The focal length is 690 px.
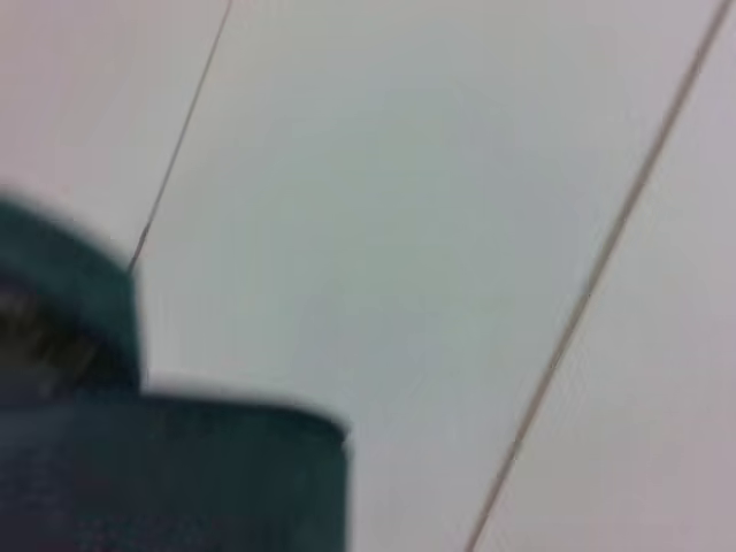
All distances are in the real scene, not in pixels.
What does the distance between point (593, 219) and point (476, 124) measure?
0.083 m

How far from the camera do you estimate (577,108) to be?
0.332 m

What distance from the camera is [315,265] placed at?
0.419 m

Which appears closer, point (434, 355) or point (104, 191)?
point (434, 355)

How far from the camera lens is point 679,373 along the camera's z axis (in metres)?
0.296

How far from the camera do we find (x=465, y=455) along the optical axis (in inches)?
13.70

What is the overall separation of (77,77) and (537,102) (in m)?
0.461

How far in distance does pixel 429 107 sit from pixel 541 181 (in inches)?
3.22

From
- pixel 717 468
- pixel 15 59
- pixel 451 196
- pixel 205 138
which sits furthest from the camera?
pixel 15 59

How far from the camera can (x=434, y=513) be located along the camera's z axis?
35.5cm

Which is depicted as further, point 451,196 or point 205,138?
point 205,138

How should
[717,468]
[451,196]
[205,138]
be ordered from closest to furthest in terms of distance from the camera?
[717,468]
[451,196]
[205,138]

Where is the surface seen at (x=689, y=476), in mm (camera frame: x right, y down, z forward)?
(129, 82, 290)

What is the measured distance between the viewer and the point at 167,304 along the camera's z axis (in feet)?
1.632

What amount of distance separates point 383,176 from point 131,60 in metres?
0.300

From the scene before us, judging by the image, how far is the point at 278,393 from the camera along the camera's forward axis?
42.5cm

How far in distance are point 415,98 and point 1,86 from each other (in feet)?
1.759

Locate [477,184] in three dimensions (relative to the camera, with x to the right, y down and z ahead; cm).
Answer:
(5.3, -4.8, 35.9)

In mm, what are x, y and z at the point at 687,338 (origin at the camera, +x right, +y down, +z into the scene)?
(131, 25, 296)

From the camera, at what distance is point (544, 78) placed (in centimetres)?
34.4

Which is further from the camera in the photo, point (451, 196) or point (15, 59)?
point (15, 59)

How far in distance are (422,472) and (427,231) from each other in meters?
0.126

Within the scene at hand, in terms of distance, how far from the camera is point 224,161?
1.585 ft
